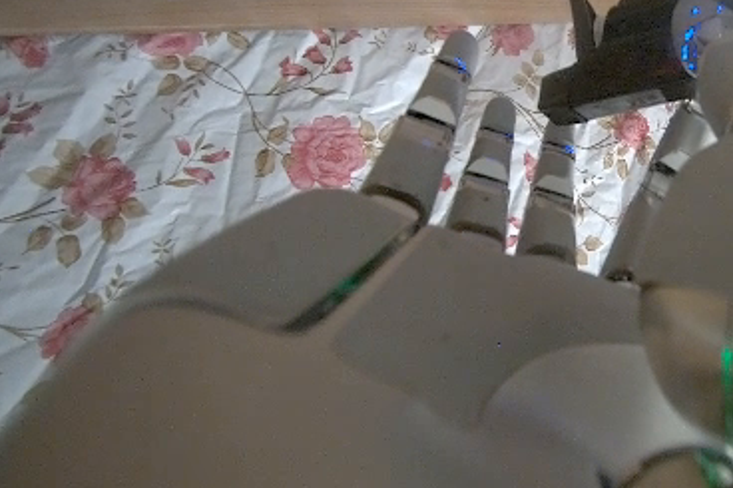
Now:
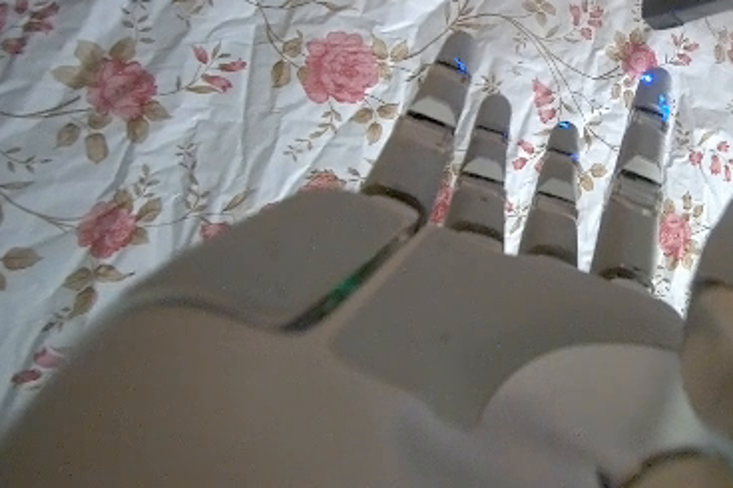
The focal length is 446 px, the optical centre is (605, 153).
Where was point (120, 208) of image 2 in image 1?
[89, 313]
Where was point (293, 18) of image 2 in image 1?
[280, 105]
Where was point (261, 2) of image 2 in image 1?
[248, 91]
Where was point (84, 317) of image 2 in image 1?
hidden
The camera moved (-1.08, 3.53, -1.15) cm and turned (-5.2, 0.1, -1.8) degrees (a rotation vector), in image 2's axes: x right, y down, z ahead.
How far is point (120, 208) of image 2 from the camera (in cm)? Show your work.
In image 1: (89, 313)
Lens distortion: small, but non-square pixels can throw off triangulation
Depth ≈ 43.8 cm
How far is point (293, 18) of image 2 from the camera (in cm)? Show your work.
In image 1: (280, 105)
Lens distortion: small, but non-square pixels can throw off triangulation
Depth ≈ 51.0 cm
